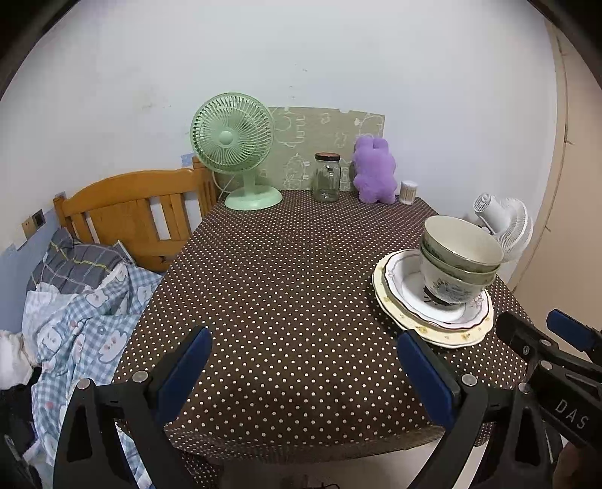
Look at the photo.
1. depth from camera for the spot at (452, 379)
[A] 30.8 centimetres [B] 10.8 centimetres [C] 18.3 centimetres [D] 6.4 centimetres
D
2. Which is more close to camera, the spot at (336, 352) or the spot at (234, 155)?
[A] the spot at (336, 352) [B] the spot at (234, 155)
A
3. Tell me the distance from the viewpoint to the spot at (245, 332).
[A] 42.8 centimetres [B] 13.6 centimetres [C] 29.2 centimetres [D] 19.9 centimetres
C
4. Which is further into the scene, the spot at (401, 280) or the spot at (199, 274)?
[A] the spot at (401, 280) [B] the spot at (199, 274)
B
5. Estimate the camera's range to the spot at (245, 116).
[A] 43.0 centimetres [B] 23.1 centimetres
A
